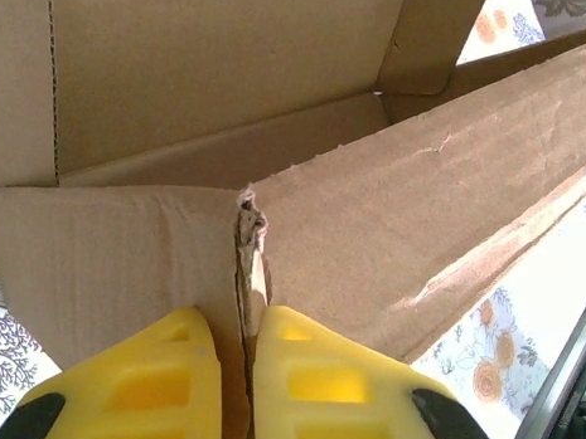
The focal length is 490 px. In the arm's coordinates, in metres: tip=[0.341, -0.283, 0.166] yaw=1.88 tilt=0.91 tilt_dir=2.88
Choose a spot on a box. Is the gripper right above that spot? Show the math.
Box: pixel (201, 5)
Going straight down, the gripper lands at: (239, 336)
Offset right in the picture ≈ 0.038 m (as if seen from straight overhead; perspective puts the point's pixel left of the landing spot)
Offset up in the picture ≈ 0.130 m
Picture right, in the arm's axes = (cos(yaw), sin(yaw)) = (cos(1.88), sin(1.88)) = (-0.304, 0.953)
Picture up, in the arm's axes = (-sin(yaw), cos(yaw)) = (-0.953, -0.304)
Move = offset right × picture right + offset up × picture up = 0.038 × (-0.304, 0.953) + 0.130 × (-0.953, -0.304) = (-0.135, -0.003) m
New position = tip + move = (0.341, -0.283) + (-0.135, -0.003) = (0.206, -0.286) m
Length of the move = √((-0.135)² + (-0.003)²) = 0.135 m
Lined up (within 0.02 m)? 0.135 ≥ 0.02, so no
